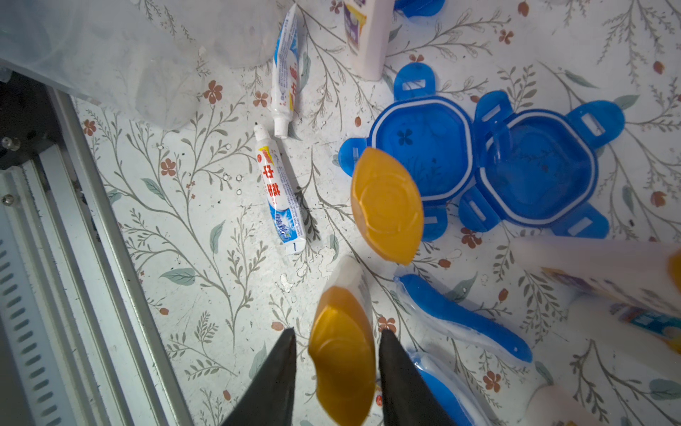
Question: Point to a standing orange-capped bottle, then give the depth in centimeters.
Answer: (343, 361), 8.1 centimeters

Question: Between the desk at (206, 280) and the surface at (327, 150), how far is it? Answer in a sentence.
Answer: In the real scene, the surface at (327, 150) and the desk at (206, 280) are separated by 15.3 centimeters, point to point.

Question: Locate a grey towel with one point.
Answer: I can't find the grey towel in this picture.

